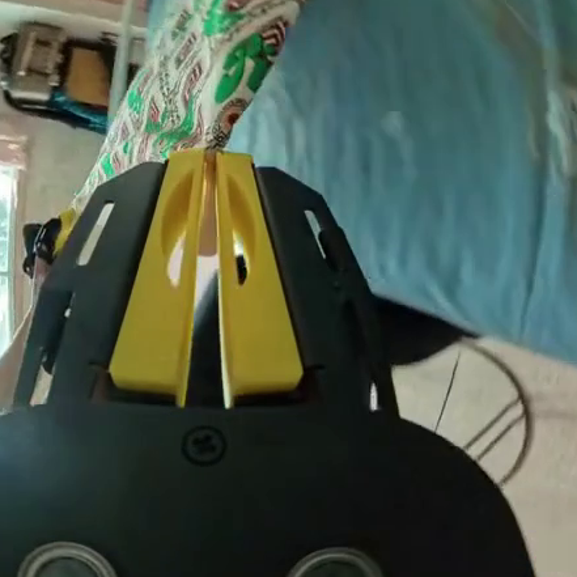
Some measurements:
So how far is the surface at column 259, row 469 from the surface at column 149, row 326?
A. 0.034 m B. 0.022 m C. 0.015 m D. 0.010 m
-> A. 0.034 m
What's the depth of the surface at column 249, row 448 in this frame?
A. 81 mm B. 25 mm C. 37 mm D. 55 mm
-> D. 55 mm
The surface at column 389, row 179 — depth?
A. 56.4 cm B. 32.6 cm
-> B. 32.6 cm
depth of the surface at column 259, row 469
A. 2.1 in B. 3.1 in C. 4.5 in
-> A. 2.1 in
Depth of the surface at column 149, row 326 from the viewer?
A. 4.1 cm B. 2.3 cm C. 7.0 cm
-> C. 7.0 cm
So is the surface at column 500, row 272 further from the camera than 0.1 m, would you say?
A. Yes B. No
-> A. Yes
